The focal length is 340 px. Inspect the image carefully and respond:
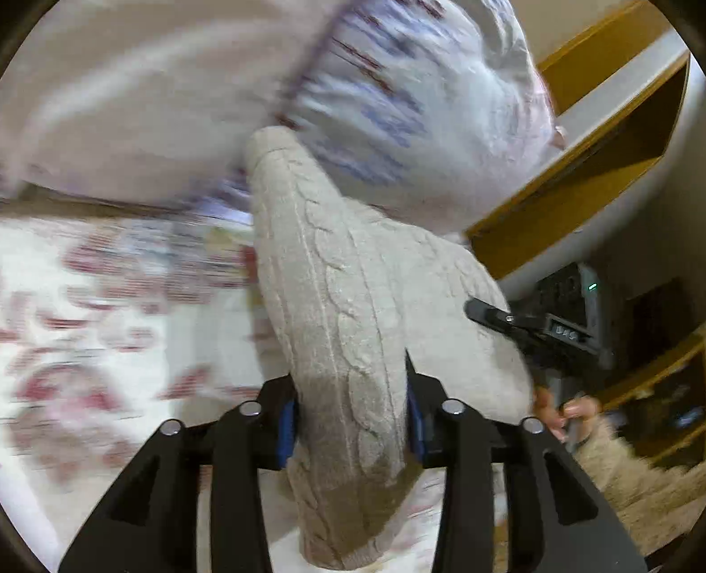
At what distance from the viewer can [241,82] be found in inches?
6.75

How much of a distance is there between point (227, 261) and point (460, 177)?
26.3 cm

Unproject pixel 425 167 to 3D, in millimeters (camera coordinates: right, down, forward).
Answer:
(75, -127, 294)

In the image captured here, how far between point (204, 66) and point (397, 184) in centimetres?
22.9

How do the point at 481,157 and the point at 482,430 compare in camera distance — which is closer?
the point at 482,430

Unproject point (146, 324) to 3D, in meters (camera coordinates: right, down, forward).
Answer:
(-0.132, 0.023, 0.157)

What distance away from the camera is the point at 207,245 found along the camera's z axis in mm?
218

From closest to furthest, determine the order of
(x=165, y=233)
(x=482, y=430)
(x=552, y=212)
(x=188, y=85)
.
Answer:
(x=482, y=430) → (x=188, y=85) → (x=165, y=233) → (x=552, y=212)

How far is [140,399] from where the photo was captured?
0.431ft

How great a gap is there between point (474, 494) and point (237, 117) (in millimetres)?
257

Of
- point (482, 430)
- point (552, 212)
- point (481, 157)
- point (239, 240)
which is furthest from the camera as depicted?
point (552, 212)

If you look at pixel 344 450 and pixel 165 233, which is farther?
pixel 165 233

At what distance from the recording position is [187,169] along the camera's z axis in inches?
7.92

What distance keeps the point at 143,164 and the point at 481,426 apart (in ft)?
0.821

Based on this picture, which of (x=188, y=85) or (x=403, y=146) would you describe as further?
(x=403, y=146)

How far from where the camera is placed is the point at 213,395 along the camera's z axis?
0.163 meters

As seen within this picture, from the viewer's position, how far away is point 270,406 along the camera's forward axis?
0.255ft

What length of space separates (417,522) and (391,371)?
0.193 meters

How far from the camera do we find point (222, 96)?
0.173 m

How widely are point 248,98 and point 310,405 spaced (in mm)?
218

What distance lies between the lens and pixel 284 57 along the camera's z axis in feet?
0.547

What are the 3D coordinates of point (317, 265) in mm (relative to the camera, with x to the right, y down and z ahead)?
(-11, -7, 96)

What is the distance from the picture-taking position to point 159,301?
0.171 meters
